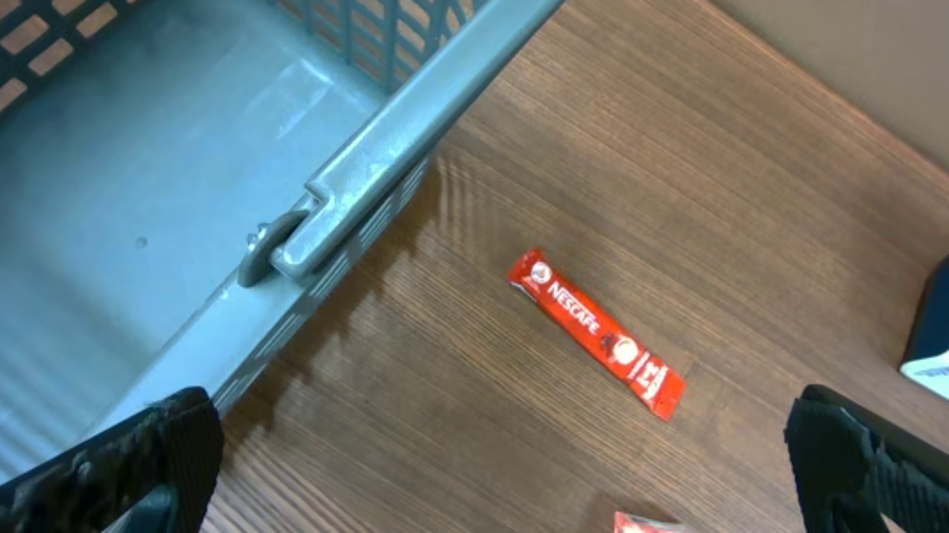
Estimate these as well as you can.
Input: what's the side-to-side gap from the fingers to the basket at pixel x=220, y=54
Output: 20.4 centimeters to the left.
Input: For the slim red foil snack stick at pixel x=654, y=381, what's the left/right correction for the gripper?
Output: 10.6 centimeters to the right.
Input: how far till the fingertips are even with the basket
Output: 34.2 centimeters.
